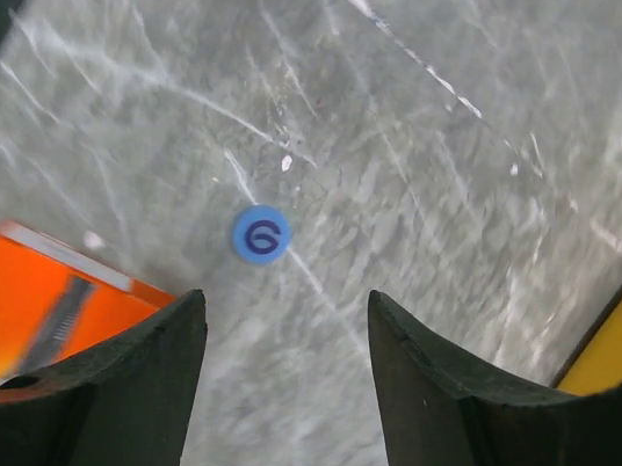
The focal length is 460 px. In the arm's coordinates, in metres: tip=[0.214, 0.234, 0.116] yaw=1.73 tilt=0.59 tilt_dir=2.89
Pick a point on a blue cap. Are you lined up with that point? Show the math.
Blue cap: at (262, 235)
Spot straight below the gripper: (242, 216)
Error right in the picture: about 0.010 m
Error up in the picture: about -0.012 m
Picture right, in the arm's axes = (cos(yaw), sin(yaw)) = (cos(1.73), sin(1.73)) = (-0.159, 0.987)
Picture up, in the arm's axes = (-sin(yaw), cos(yaw)) = (-0.987, -0.159)
Move = error right * picture right + error up * picture up = 0.010 * (-0.159, 0.987) + (-0.012) * (-0.987, -0.159) = (0.010, 0.012) m
Target = tip + move = (0.214, 0.234) + (0.010, 0.012) = (0.224, 0.246) m
Distance to move = sqrt(0.010^2 + 0.012^2) = 0.016 m
Lined up (within 0.02 m)? 0.016 < 0.02, so yes
